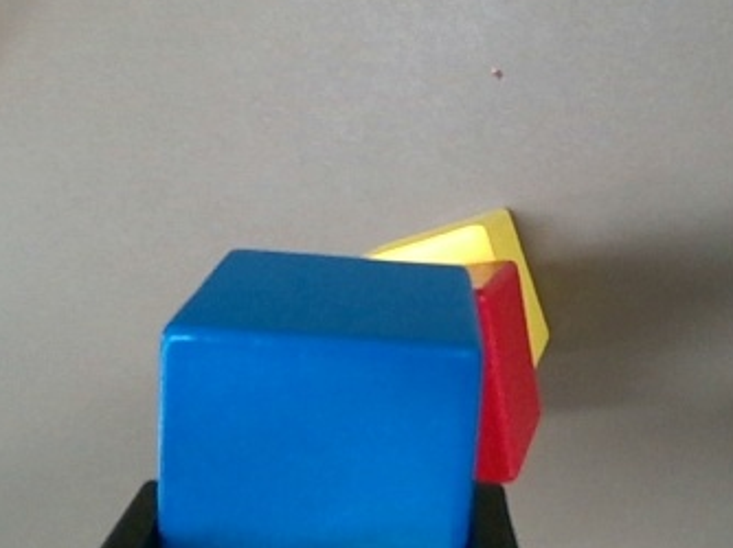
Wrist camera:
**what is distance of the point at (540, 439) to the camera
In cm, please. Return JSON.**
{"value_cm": 31.2}

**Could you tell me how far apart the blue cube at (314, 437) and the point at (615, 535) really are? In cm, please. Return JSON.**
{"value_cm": 20.9}

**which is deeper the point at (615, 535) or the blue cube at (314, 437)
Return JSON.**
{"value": "point at (615, 535)"}

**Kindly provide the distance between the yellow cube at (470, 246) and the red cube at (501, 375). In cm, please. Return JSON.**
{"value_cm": 6.7}

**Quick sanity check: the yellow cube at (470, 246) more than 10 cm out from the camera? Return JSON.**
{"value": true}

